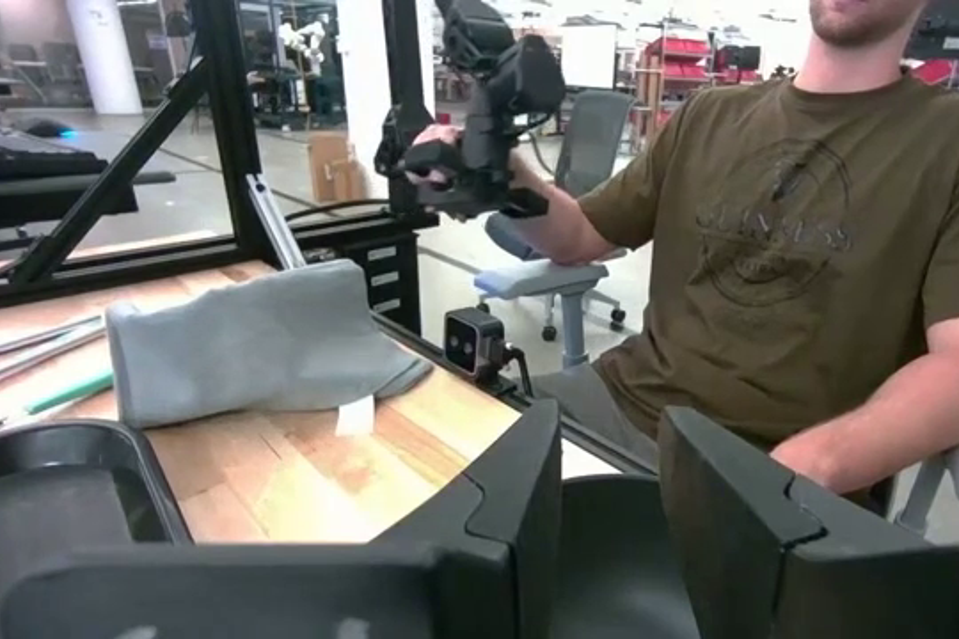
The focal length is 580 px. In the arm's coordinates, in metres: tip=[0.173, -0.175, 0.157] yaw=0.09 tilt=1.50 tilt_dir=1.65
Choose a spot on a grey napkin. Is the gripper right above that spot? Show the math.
Grey napkin: pixel (276, 345)
Where the gripper would land: below the image
Gap right in the image ≈ -0.211 m
Gap up in the image ≈ 0.287 m
Image right, in the arm's axes = (cos(yaw), sin(yaw)) = (cos(0.09), sin(0.09)) = (0.996, 0.090)
Image up, in the arm's axes = (-sin(yaw), cos(yaw)) = (-0.090, 0.996)
Move = gap right · image right + gap up · image up = -0.211 · (0.996, 0.090) + 0.287 · (-0.090, 0.996) = (-0.236, 0.267) m
Goal = tip + move = (0.173, -0.175) + (-0.236, 0.267) = (-0.063, 0.092) m
Length of the move = √((-0.236)² + 0.267²) = 0.356 m
Lined up (within 0.02 m)? 0.356 ≥ 0.02, so no
